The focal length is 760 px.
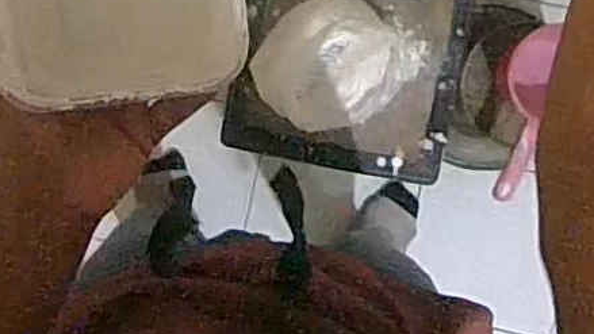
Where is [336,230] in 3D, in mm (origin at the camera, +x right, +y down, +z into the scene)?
(70, 114, 1380)

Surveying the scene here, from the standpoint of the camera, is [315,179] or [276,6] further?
[315,179]

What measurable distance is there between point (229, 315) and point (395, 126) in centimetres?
54.1

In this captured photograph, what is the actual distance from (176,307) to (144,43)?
194 millimetres

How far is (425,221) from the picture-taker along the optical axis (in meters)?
1.37

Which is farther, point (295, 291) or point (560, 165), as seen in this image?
point (295, 291)

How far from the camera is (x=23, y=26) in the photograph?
36.4 cm

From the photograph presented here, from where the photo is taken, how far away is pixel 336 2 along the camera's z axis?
958 millimetres

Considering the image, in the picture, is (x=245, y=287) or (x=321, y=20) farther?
(x=321, y=20)

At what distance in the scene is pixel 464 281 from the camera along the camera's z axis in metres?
1.34

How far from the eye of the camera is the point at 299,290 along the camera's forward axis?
528 millimetres

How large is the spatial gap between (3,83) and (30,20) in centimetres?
4.7

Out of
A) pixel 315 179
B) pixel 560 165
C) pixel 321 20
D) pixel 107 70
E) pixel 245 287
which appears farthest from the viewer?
pixel 315 179

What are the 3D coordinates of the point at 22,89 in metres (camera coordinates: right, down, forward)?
(-0.126, -0.035, 0.343)

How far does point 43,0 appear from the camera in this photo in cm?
37.0

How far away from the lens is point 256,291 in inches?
20.56

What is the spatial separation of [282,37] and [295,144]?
136 mm

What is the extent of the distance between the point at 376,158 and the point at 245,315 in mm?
537

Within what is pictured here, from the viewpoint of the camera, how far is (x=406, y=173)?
1.03 metres

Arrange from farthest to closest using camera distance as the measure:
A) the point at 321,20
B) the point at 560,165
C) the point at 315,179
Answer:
the point at 315,179
the point at 321,20
the point at 560,165

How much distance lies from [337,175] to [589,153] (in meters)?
0.95

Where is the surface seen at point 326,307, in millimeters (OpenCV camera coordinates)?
(20, 96, 524)

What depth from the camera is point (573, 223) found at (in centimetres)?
43.1
